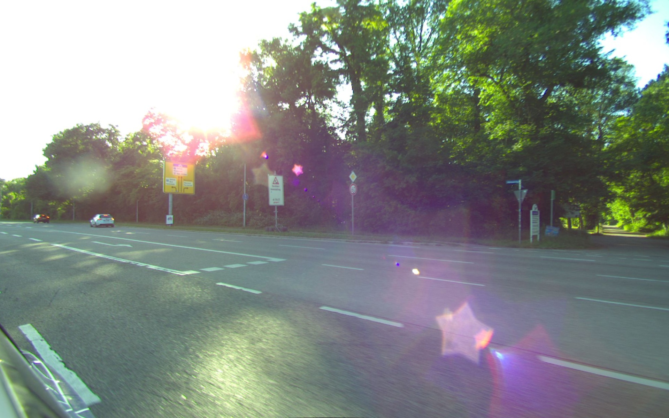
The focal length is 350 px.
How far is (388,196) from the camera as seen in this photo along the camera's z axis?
902 inches

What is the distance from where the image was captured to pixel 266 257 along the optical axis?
38.6 ft

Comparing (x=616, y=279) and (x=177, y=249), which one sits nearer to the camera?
(x=616, y=279)

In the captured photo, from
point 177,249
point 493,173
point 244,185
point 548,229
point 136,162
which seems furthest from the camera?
point 136,162

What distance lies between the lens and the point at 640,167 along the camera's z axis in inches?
761

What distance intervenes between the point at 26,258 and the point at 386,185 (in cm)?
1718

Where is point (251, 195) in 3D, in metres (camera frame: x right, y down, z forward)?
(-7.98, -1.26, 35.81)

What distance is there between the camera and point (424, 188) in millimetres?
21763

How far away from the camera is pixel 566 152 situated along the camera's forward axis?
2130 cm

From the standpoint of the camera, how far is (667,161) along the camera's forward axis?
112ft

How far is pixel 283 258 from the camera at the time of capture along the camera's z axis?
37.8 ft

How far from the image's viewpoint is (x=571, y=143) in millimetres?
22632

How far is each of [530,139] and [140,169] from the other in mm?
48335

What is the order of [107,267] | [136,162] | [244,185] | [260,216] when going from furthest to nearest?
[136,162], [244,185], [260,216], [107,267]

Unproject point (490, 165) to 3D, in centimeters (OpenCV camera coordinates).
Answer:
(966, -248, 2081)

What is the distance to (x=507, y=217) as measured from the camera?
67.6 ft

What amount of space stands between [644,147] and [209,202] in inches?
1954

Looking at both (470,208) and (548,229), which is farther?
(470,208)

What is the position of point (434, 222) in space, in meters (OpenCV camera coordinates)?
(6.21, 0.82, 20.54)

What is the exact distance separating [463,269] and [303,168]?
22744 mm

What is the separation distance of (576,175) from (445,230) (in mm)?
8885

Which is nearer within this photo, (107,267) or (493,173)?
(107,267)

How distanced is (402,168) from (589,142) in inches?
491
